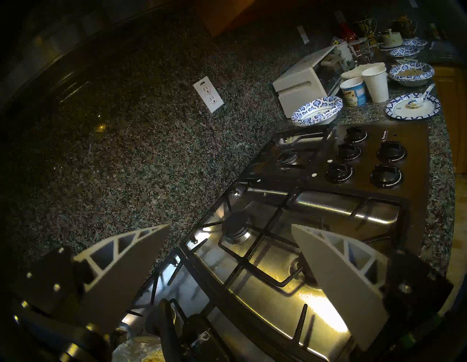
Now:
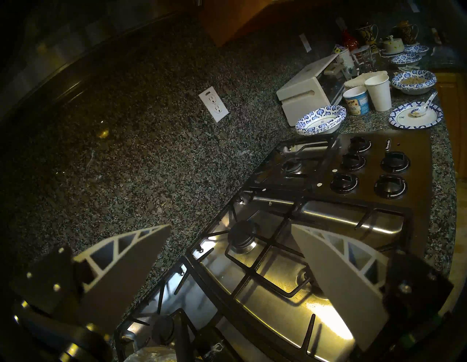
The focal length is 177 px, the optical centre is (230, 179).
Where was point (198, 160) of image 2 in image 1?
[193, 151]
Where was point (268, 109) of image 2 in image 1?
[265, 101]
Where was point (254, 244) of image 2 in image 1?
[248, 234]
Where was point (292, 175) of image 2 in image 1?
[287, 166]
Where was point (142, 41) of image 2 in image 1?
[136, 31]
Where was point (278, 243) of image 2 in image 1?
[272, 233]
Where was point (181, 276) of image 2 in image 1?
[175, 267]
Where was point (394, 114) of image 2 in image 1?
[391, 105]
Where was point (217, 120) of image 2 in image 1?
[212, 111]
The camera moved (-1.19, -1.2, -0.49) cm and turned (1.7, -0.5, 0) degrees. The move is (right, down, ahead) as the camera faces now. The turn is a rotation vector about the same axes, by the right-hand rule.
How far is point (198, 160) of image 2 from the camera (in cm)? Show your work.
Match in image 1: (193, 151)
Lens distortion: small
Corrected for the turn = (193, 151) rotated by (-1.7, 0.5, 0) degrees = (195, 156)
Parallax in y = 156 - 160 = -4 px, too small to triangulate
Depth ≈ 59.7 cm
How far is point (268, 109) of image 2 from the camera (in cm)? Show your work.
Match in image 1: (265, 101)
Lens distortion: small
Corrected for the turn = (265, 101) rotated by (-1.7, 0.5, 0) degrees = (266, 107)
Parallax in x = 266 - 268 = -2 px, too small to triangulate
Depth ≈ 77.6 cm
